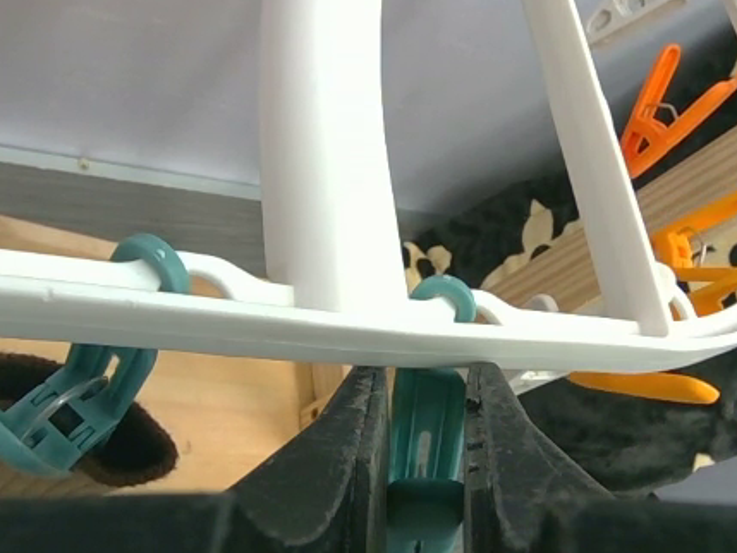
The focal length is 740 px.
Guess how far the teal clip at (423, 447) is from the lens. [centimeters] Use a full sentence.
Looking through the camera, the teal clip at (423, 447) is about 13.4 cm away.

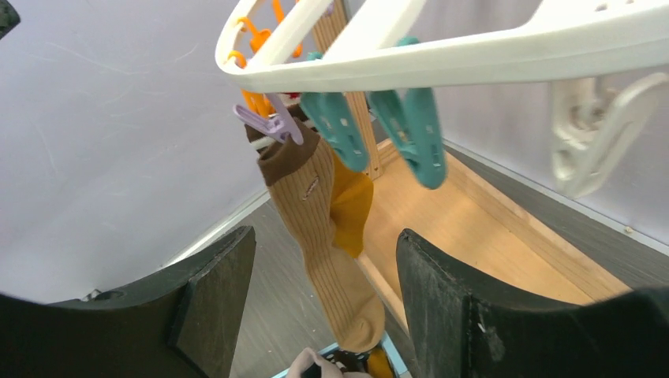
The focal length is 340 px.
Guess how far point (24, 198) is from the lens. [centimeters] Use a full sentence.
Looking through the camera, point (24, 198) is about 54.0 cm away.

